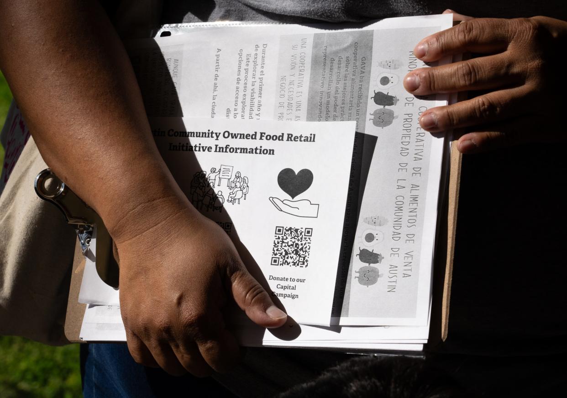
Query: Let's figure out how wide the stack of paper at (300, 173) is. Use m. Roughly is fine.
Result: I'd put it at 0.25 metres.
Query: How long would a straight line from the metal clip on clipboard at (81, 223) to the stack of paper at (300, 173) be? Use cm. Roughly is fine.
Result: ~17 centimetres
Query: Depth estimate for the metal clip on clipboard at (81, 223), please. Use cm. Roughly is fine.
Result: Depth: 55 centimetres.
